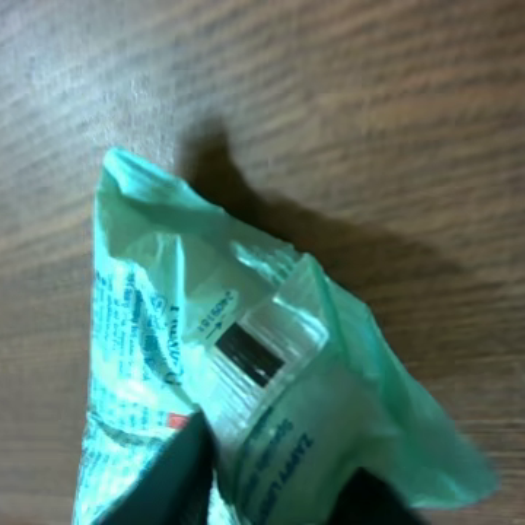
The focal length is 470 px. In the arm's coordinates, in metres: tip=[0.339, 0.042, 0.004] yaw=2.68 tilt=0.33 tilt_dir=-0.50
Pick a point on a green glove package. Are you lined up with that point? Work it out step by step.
Green glove package: at (234, 337)
Where the gripper would land: (287, 383)
Error right in the image ≈ -0.002 m
Error up in the image ≈ 0.027 m
Image right, in the arm's axes = (cos(yaw), sin(yaw)) = (cos(2.68), sin(2.68)) = (-0.895, 0.445)
Image up, in the arm's axes = (-sin(yaw), cos(yaw)) = (-0.445, -0.895)
Move = error right * image right + error up * image up = -0.002 * (-0.895, 0.445) + 0.027 * (-0.445, -0.895) = (-0.010, -0.025) m
Target = tip + move = (0.339, 0.042) + (-0.010, -0.025) = (0.329, 0.017) m
Length of the move = sqrt((-0.010)^2 + (-0.025)^2) = 0.027 m
Lined up (within 0.02 m)? 0.027 >= 0.02, so no
